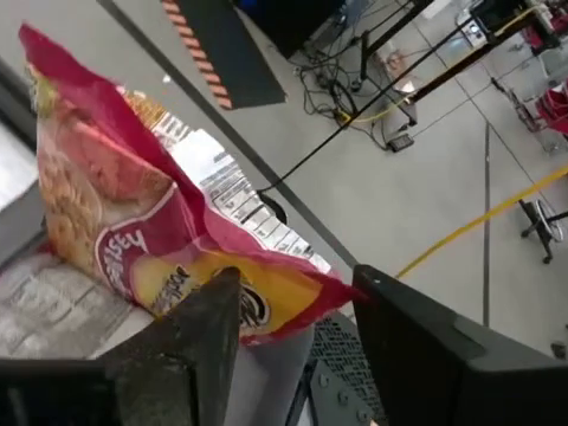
the spot at (x=423, y=165) depth from viewpoint = 9.0 feet.
distant one of the spot at (x=194, y=219), the spot at (x=489, y=135) = The spot at (x=489, y=135).
the spot at (x=294, y=109) z distance from camera = 6.7 feet.
proximity winner the spot at (x=548, y=121) vs the pink-red packet at (x=134, y=241) = The pink-red packet at (x=134, y=241).
